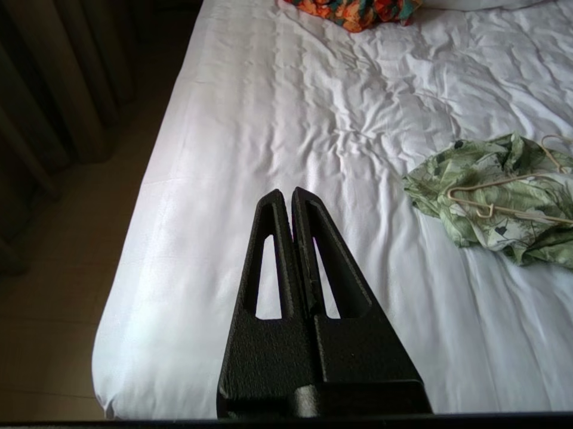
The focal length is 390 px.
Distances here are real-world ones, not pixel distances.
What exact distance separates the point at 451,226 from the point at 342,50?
0.548 m

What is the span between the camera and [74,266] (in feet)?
4.016

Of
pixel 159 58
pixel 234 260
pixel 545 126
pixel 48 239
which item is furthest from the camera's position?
pixel 159 58

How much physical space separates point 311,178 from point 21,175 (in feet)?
3.598

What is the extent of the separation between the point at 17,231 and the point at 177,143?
93.1 cm

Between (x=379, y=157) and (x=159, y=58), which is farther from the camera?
(x=159, y=58)

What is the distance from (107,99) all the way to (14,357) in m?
1.011

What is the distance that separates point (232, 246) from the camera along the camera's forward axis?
60.3 cm

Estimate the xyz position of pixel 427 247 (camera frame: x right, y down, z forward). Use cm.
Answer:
(22.2, 5.3, 62.9)

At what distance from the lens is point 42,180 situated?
4.153 ft

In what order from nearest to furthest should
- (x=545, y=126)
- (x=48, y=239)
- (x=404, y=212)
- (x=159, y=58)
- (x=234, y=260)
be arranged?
1. (x=234, y=260)
2. (x=404, y=212)
3. (x=545, y=126)
4. (x=48, y=239)
5. (x=159, y=58)

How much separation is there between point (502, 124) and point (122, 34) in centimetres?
160.9

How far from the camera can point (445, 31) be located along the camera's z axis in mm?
1016

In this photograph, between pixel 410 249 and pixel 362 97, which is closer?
pixel 410 249

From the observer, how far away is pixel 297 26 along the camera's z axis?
3.257 feet

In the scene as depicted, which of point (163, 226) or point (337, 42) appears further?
point (337, 42)

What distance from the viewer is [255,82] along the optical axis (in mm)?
854

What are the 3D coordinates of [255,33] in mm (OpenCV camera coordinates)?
(-81, -459, 967)

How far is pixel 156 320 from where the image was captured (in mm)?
524

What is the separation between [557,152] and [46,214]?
1520 millimetres

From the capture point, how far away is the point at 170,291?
1.805ft

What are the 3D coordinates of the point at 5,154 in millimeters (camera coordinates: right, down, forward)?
(-910, -194, 1152)

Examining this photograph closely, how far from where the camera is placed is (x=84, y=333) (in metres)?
1.093
